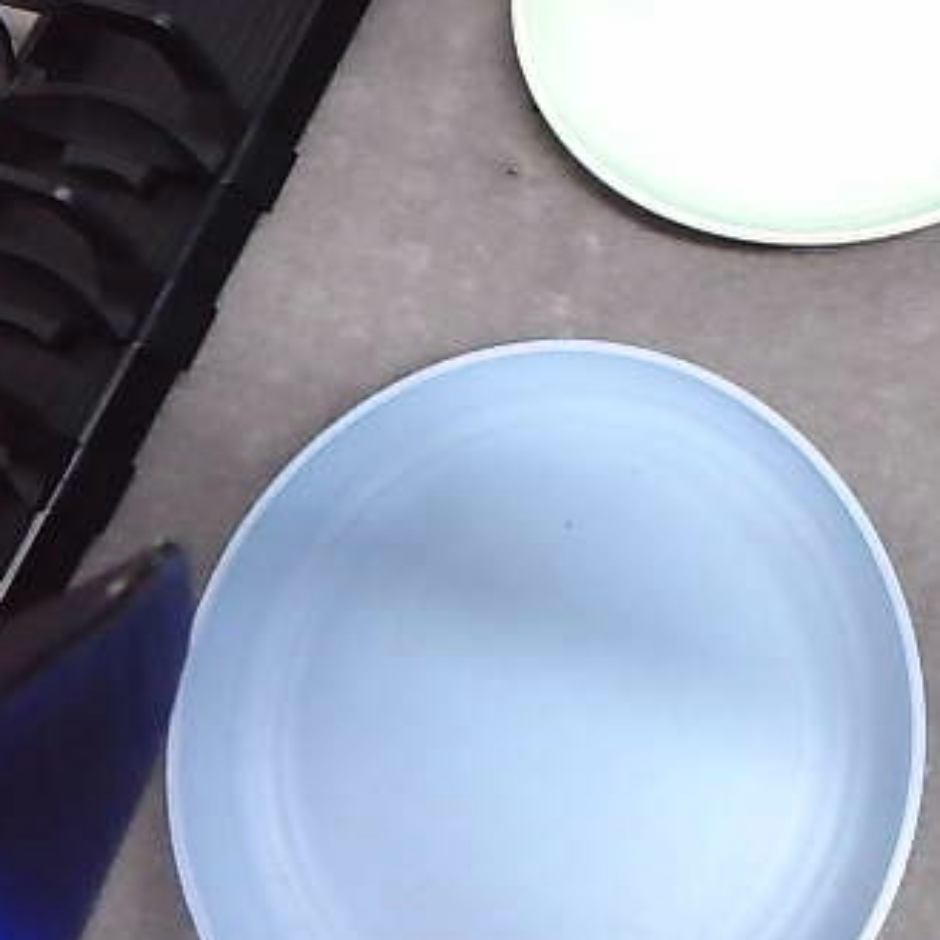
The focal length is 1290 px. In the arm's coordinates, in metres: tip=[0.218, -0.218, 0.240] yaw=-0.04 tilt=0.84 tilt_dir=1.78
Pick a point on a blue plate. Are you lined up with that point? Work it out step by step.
Blue plate: at (550, 687)
Going straight down, the gripper lands at: (861, 790)
Gap right in the image: about -0.083 m
Gap up in the image: about 0.030 m
Image right, in the arm's axes = (cos(yaw), sin(yaw)) = (cos(-0.04), sin(-0.04)) = (0.999, -0.040)
Image up, in the arm's axes = (-sin(yaw), cos(yaw)) = (0.040, 0.999)
Move = gap right * image right + gap up * image up = -0.083 * (0.999, -0.040) + 0.030 * (0.040, 0.999) = (-0.082, 0.033) m
Target = tip + move = (0.218, -0.218) + (-0.082, 0.033) = (0.136, -0.185) m
Distance to move = sqrt((-0.082)^2 + 0.033^2) = 0.088 m
Lined up (within 0.02 m)? 0.088 >= 0.02, so no
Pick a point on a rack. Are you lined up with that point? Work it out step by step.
Rack: at (70, 198)
Going straight down, the gripper lands at: (861, 790)
Gap right in the image: about -0.201 m
Gap up in the image: about 0.157 m
Image right, in the arm's axes = (cos(yaw), sin(yaw)) = (cos(-0.04), sin(-0.04)) = (0.999, -0.040)
Image up, in the arm's axes = (-sin(yaw), cos(yaw)) = (0.040, 0.999)
Move = gap right * image right + gap up * image up = -0.201 * (0.999, -0.040) + 0.157 * (0.040, 0.999) = (-0.195, 0.165) m
Target = tip + move = (0.218, -0.218) + (-0.195, 0.165) = (0.023, -0.053) m
Distance to move = sqrt((-0.195)^2 + 0.165^2) = 0.255 m
Lined up (within 0.02 m)? 0.255 >= 0.02, so no
